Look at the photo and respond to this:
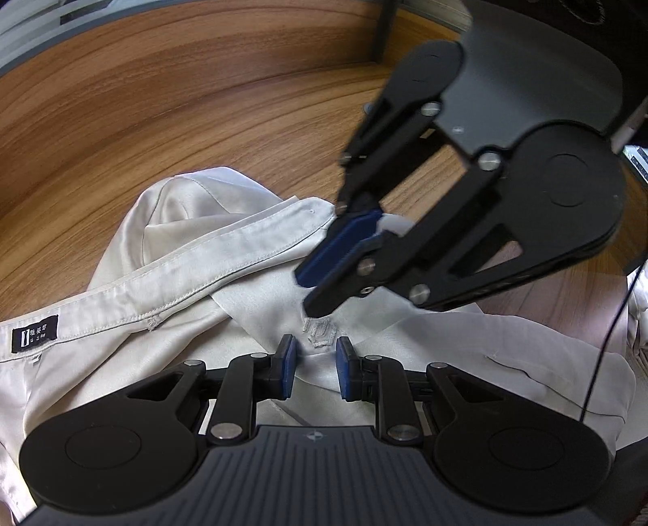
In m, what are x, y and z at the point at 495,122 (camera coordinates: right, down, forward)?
(0.064, -0.052, 0.086)

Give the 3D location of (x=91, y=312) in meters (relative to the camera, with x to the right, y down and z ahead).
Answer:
(-0.129, 0.026, 0.138)

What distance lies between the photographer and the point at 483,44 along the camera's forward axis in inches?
3.13

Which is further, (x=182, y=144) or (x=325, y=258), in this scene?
(x=182, y=144)

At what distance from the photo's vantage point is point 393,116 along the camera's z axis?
122mm

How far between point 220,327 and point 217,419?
97mm

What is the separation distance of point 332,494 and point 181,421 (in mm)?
44

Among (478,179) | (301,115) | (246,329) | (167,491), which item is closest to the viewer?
(167,491)

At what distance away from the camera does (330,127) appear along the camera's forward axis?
0.939ft

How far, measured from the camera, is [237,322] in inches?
6.18

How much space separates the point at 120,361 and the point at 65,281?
0.269 feet

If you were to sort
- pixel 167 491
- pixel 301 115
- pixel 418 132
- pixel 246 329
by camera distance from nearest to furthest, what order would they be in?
1. pixel 167 491
2. pixel 418 132
3. pixel 246 329
4. pixel 301 115

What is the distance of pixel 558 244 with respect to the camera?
0.064 metres

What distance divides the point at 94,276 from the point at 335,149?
22.4cm

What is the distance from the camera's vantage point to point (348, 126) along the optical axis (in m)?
0.294

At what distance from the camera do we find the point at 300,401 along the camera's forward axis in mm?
147

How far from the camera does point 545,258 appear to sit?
0.066 meters

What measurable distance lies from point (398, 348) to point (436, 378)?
0.077 m

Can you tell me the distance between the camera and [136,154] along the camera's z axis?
0.746 feet

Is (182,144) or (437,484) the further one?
(182,144)

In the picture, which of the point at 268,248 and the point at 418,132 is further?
the point at 268,248

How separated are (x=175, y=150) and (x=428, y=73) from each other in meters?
0.216

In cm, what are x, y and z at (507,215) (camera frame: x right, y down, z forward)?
(5.8, -1.6, 7.8)
